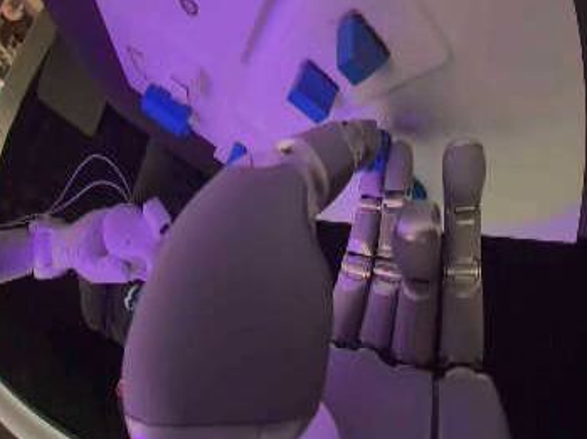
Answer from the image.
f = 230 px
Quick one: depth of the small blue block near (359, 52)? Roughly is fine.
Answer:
7 cm from the camera.
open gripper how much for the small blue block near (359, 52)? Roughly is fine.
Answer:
I'd estimate 2 cm.
